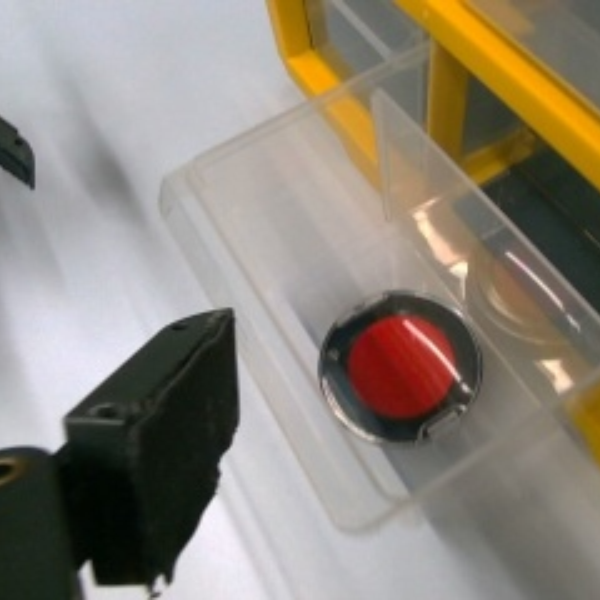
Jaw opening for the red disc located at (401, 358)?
39 mm.
